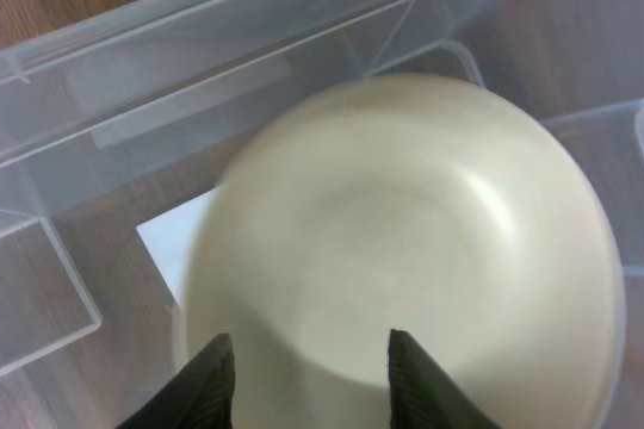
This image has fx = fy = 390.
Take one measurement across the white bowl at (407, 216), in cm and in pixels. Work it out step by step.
True span ≈ 19.9 cm
Edges: (194, 252), (615, 252)
Span in the image = 615 - 194 = 421 px
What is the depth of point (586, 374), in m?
0.19
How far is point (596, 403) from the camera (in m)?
0.19
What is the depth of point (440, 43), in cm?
26.3
